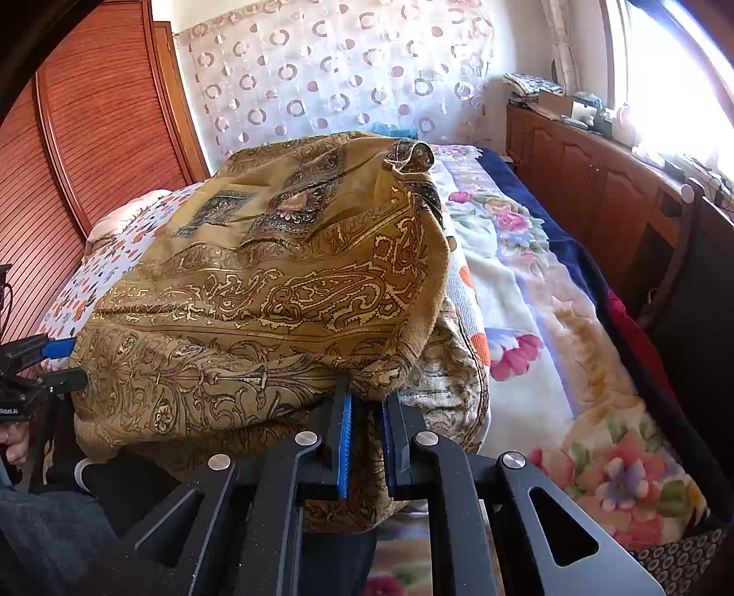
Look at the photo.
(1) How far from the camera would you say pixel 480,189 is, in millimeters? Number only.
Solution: 852
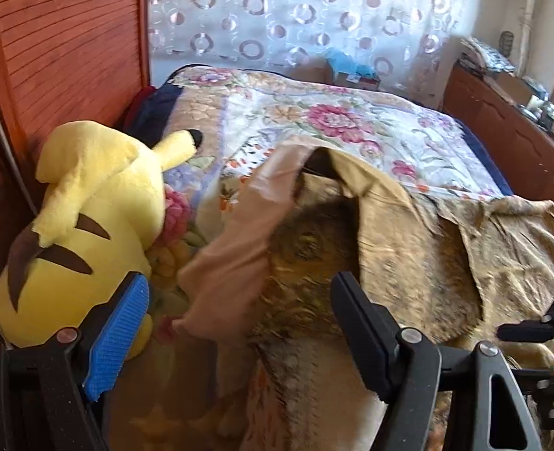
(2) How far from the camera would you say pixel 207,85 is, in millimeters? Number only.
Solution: 953
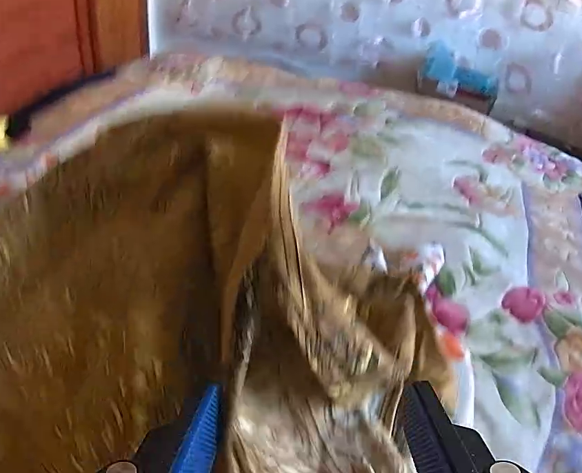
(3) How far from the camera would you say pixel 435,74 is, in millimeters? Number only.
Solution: 1544
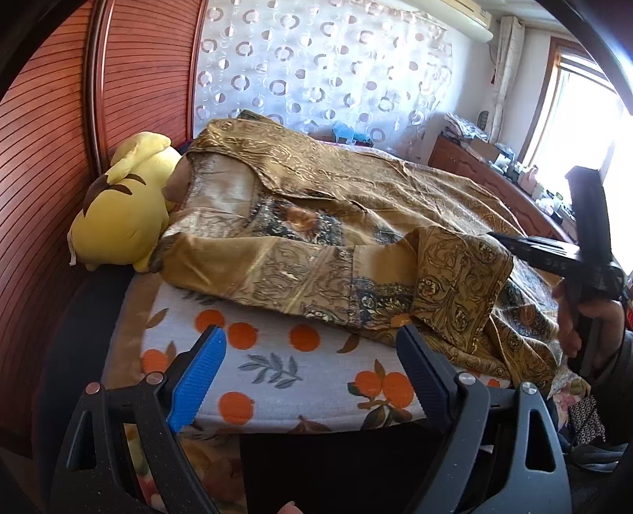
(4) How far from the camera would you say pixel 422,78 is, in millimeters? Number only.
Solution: 1467
